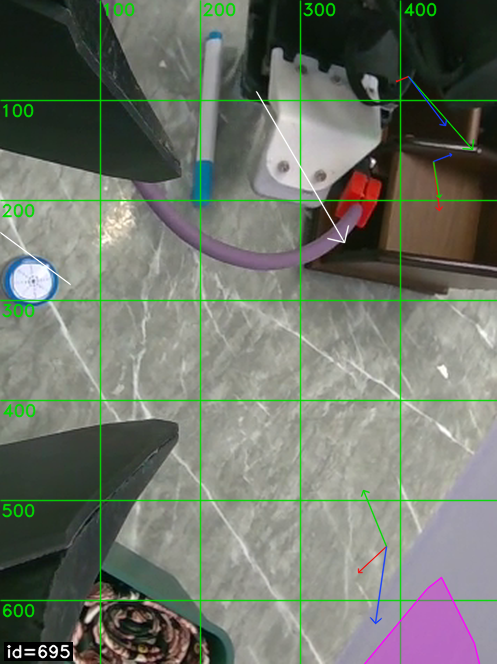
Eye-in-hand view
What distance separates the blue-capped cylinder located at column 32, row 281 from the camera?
0.29 m.
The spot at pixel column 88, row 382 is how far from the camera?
0.38 m.
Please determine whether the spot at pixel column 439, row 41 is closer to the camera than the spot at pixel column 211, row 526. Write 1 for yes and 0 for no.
1
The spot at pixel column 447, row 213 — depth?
0.39 m.
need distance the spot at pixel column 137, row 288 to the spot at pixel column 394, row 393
0.25 m.
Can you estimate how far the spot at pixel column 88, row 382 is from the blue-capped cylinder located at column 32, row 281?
0.10 m.
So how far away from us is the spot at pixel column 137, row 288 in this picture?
0.39 m.
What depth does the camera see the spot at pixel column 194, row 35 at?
0.39 m.
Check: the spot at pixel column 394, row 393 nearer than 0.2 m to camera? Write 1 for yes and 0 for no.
0
